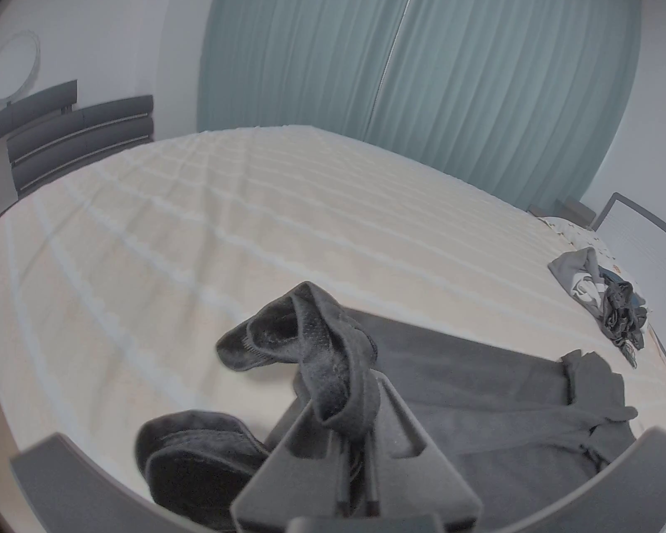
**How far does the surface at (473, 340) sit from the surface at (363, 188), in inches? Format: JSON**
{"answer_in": 14.5}

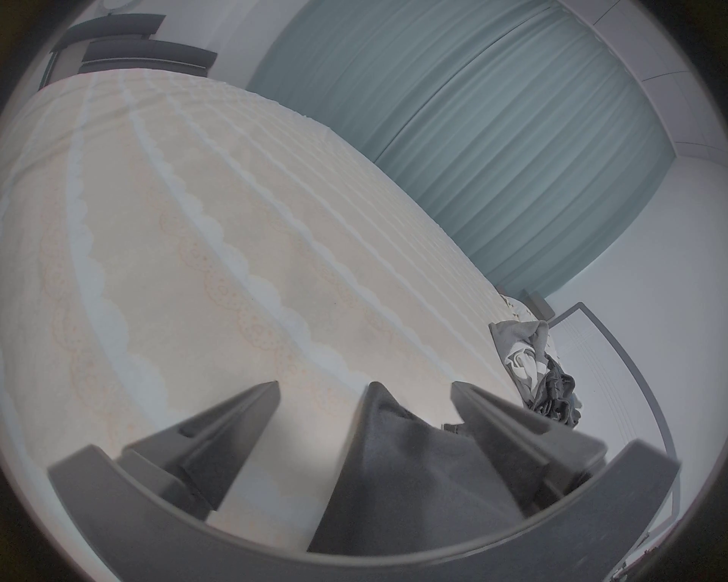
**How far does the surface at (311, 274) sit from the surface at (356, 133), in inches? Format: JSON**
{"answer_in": 60.5}

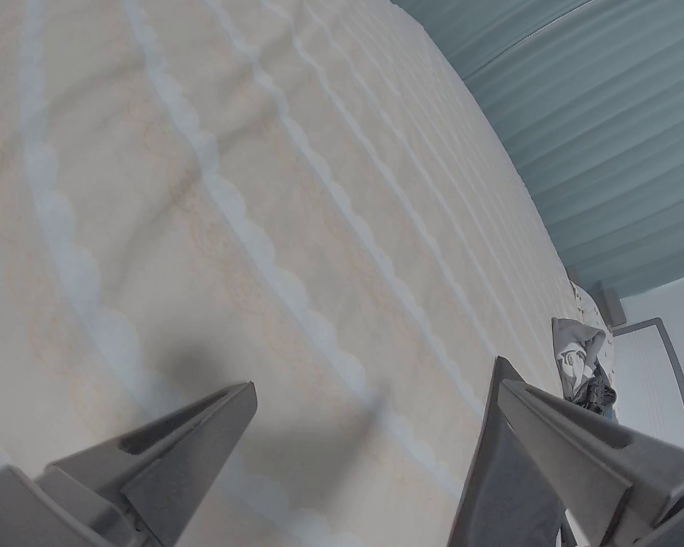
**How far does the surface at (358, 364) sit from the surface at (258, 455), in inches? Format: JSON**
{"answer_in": 2.8}

